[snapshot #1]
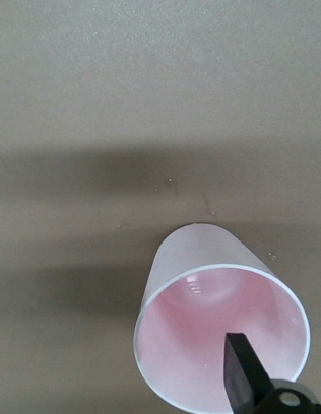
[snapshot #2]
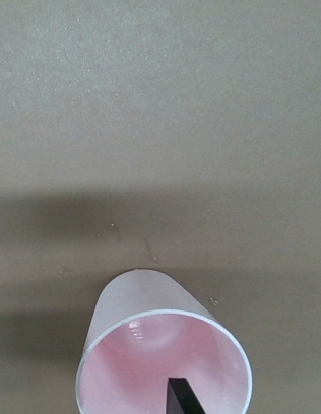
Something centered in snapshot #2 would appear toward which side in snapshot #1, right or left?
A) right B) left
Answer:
A)
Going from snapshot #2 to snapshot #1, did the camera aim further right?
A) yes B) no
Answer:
B)
